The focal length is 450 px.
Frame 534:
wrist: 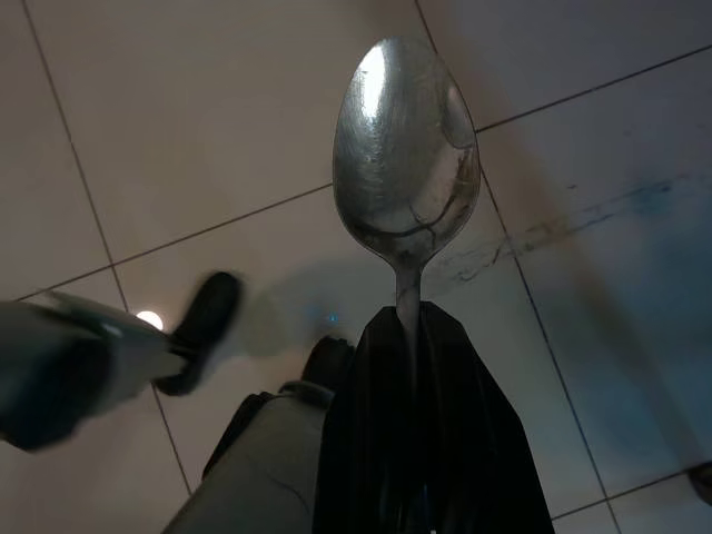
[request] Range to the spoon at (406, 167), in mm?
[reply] 117
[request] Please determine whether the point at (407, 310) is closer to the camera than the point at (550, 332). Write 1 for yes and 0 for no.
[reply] 1
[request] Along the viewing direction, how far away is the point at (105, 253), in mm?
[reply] 720
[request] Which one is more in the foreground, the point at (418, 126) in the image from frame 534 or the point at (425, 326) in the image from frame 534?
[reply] point at (425, 326) in the image from frame 534
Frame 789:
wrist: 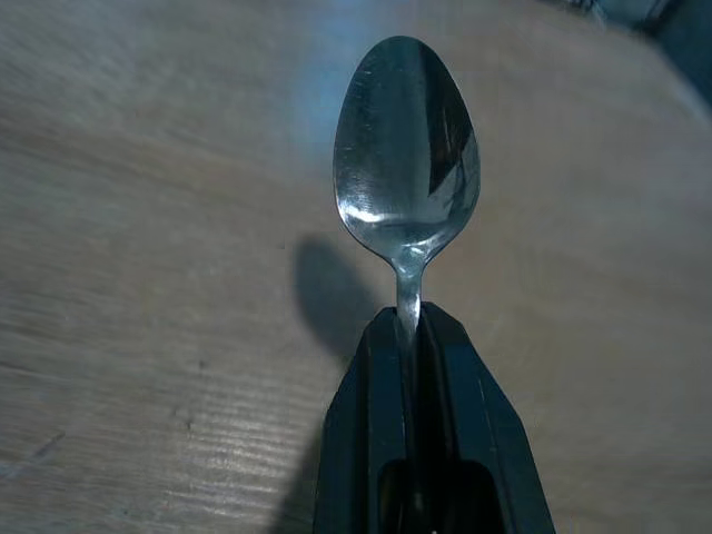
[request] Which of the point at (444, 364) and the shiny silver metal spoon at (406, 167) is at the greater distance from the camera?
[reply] shiny silver metal spoon at (406, 167)
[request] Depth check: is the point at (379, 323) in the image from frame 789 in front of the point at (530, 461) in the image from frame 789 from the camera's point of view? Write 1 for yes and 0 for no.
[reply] 0
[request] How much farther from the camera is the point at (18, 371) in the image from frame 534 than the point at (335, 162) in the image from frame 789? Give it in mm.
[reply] 183
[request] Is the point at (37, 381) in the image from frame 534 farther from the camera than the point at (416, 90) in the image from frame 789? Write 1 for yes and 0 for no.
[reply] 1
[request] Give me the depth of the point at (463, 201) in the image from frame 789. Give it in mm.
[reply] 113
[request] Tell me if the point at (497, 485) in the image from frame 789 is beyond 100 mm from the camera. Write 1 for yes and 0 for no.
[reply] 0
